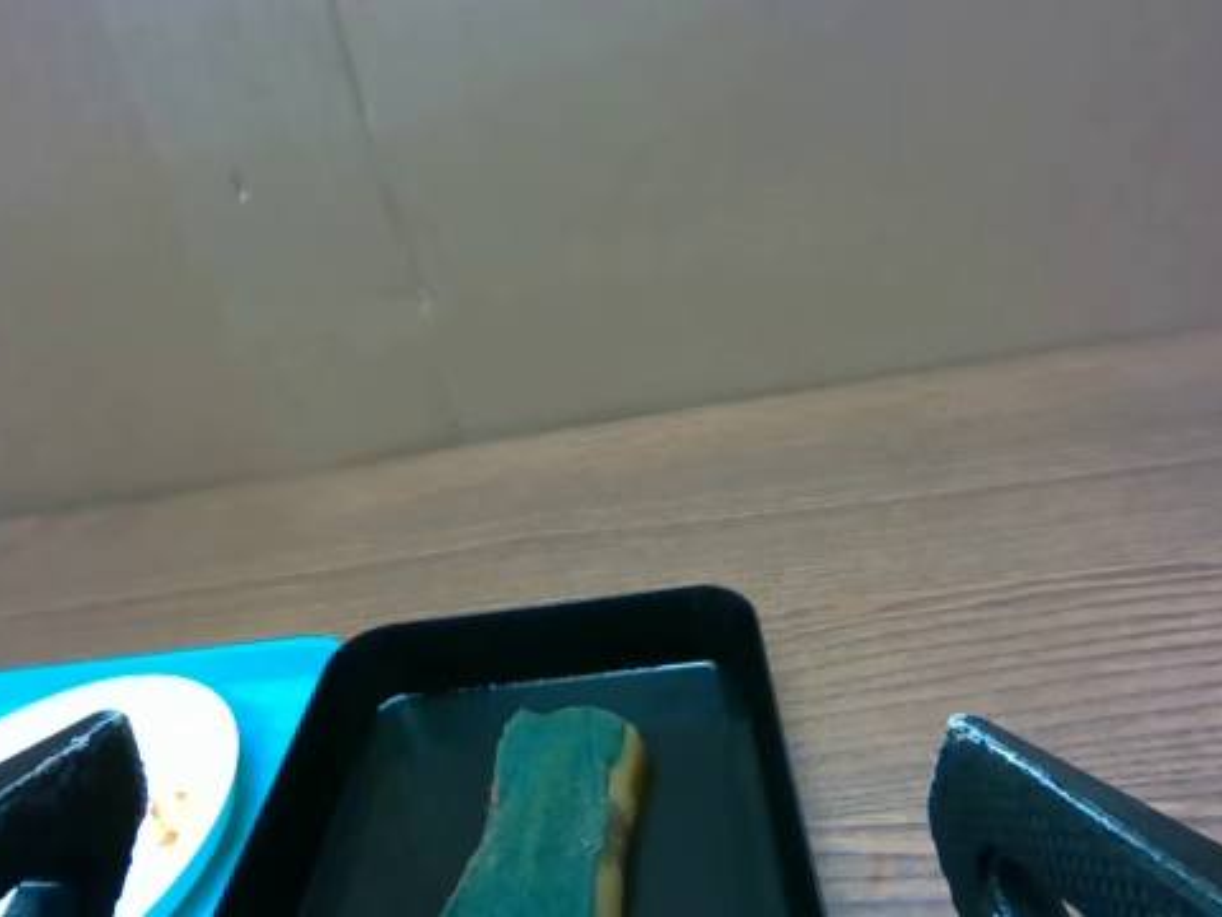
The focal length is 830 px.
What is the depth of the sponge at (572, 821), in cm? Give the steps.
Real span ≈ 4.8 cm
Endpoints: (491, 807), (629, 832)
Span in the image = √((629 − 491)² + (832 − 807)²) = 140 px
Distance from the camera = focal length × real span ÷ span in the image = 830 × 4.8 ÷ 140 = 28.5 cm
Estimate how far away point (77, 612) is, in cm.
54.6
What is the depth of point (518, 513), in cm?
53.9
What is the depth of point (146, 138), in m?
0.564
